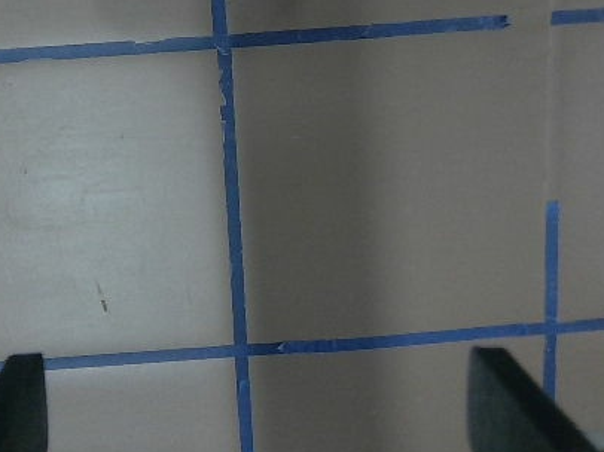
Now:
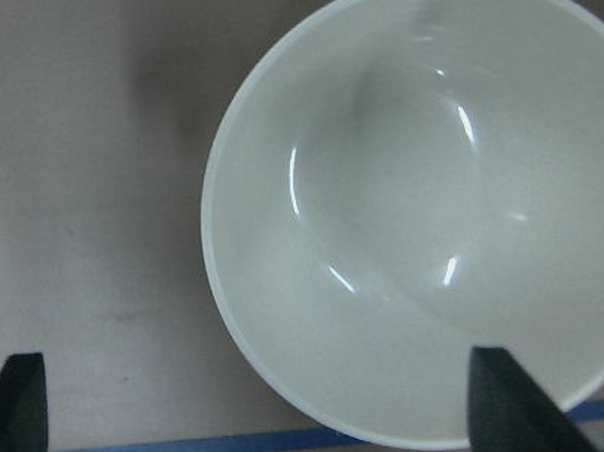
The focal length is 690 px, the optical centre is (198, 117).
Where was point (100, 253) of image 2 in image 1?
out of view
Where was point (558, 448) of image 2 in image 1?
on the gripper
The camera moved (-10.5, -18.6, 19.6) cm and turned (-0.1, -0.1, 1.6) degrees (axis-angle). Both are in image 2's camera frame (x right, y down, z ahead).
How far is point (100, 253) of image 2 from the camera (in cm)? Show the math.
Same point in image 1: out of view, so can't triangulate
Depth: about 28.2 cm
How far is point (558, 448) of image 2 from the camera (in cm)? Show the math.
Same point in image 1: it moves with the camera, so can't triangulate
Depth: about 10.9 cm
